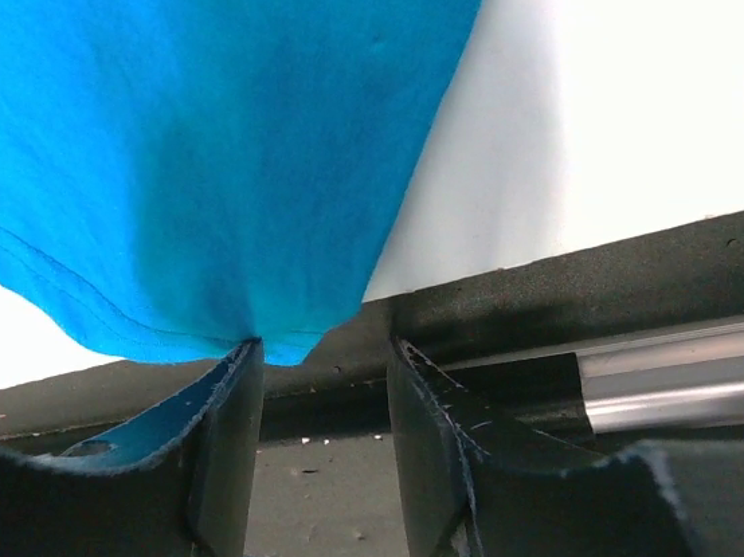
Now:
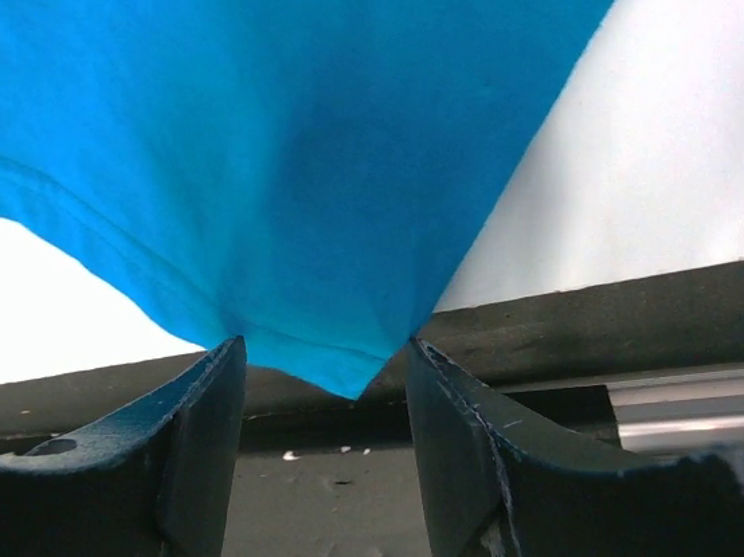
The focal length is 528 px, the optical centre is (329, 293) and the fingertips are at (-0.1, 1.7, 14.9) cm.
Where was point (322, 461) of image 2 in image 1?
[285, 452]
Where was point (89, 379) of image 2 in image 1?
[53, 385]
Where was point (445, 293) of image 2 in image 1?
[379, 278]
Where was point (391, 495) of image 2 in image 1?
[360, 481]
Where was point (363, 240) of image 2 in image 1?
[278, 231]
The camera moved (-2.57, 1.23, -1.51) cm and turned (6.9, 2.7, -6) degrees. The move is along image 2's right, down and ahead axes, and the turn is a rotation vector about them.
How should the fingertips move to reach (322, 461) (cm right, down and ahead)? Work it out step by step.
Match in image 1: (285, 452)
Lens distortion: small
With the camera's turn undone = (285, 452) rotated by (-6.9, -2.7, 6) degrees = (237, 518)
Parallax in x = 237 - 322 = -85 px
Pixels from centre = 237 - 329 = -92 px
Depth = (focal length · move right - pixels from centre · move ahead) / parallax = (528 · (-2.57) - (-92) · (-1.51)) / (-85) = (-1356.96 - 138.92) / (-85) = -1495.88 / (-85) = 17.6 cm
Right of the camera = (x - centre x) · depth / focal length = (322 - 329) · 17.6 / 528 = -0.2 cm
Down from the camera = (y - centre y) · depth / focal length = (461 - 293) · 17.6 / 528 = 5.6 cm
Offset = (right, down, depth) - fingertips = (-0.2, 5.6, 17.6) - (-0.1, 1.7, 14.9) = (-0.1, 3.9, 2.7) cm
Would the fingertips close on that exact spot? no
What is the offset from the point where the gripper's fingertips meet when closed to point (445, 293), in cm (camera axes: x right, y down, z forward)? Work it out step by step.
Match in image 1: (379, 278)
Lens distortion: small
With the camera's turn undone = (379, 278) rotated by (-6.9, -2.7, 6) degrees = (352, 346)
Parallax in x = 352 - 445 = -93 px
Pixels from centre = 352 - 329 = 23 px
Depth = (focal length · move right - pixels from centre · move ahead) / parallax = (528 · (-2.57) - 23 · (-1.51)) / (-93) = (-1356.96 - (-34.73)) / (-93) = -1322.23 / (-93) = 14.2 cm
Right of the camera = (x - centre x) · depth / focal length = (445 - 329) · 14.2 / 528 = 3.1 cm
Down from the camera = (y - centre y) · depth / focal length = (293 - 293) · 14.2 / 528 = 0.0 cm
Offset = (right, down, depth) - fingertips = (3.1, 0.0, 14.2) - (-0.1, 1.7, 14.9) = (3.2, -1.7, -0.7) cm
Would the fingertips close on that exact spot? maybe
